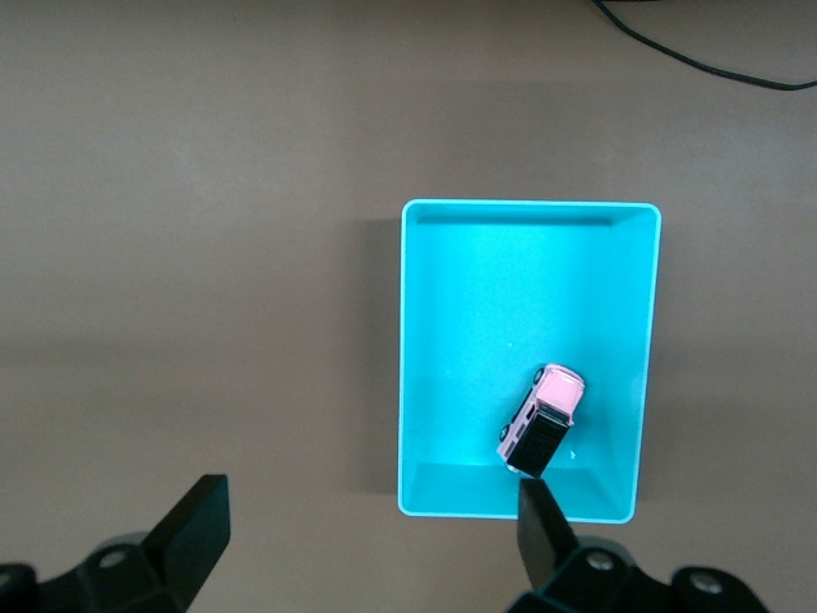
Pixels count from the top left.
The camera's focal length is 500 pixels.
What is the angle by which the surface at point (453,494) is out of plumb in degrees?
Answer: 6°
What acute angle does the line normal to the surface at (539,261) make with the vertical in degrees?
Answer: 0°
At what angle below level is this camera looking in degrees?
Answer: 81°
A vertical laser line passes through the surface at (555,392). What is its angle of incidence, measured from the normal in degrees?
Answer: 14°
